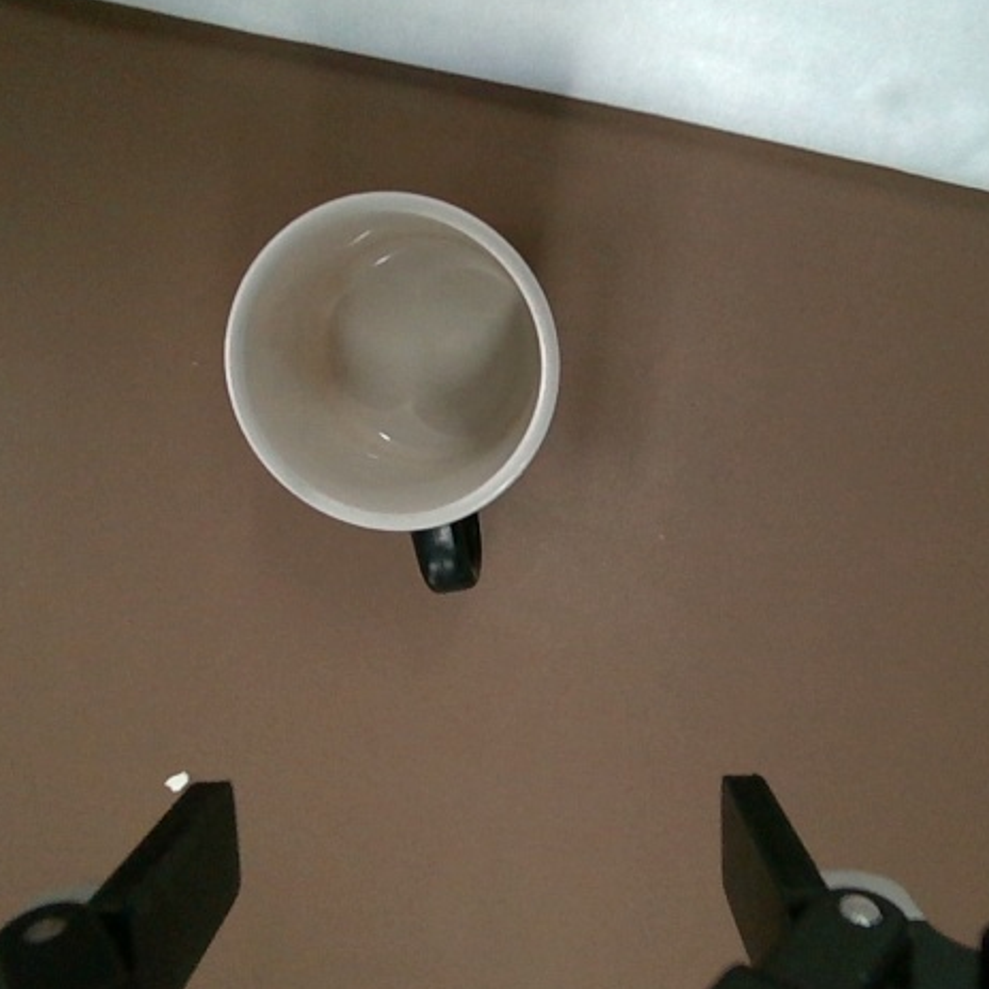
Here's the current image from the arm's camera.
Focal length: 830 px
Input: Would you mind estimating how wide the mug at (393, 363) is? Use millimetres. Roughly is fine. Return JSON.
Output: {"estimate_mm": 97}
